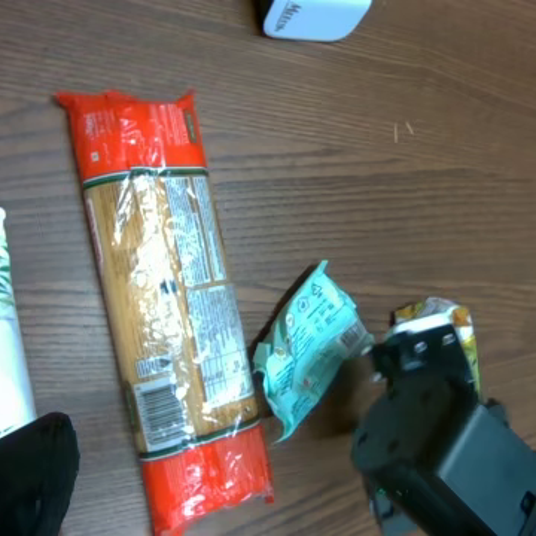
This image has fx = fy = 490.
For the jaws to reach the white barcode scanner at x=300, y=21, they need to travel 1.9cm left, 8.1cm up and 37.9cm forward.
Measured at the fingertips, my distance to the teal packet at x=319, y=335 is 28.1cm.
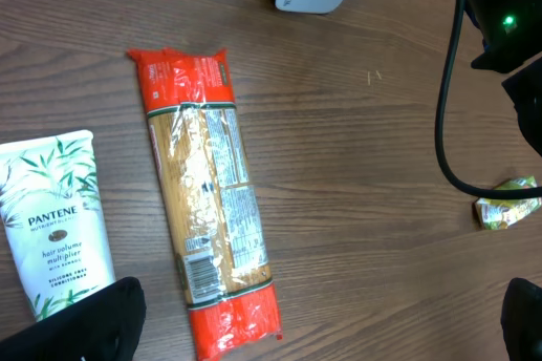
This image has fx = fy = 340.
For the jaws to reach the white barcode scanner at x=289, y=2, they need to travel 3.3cm left, 8.0cm up and 37.6cm forward.
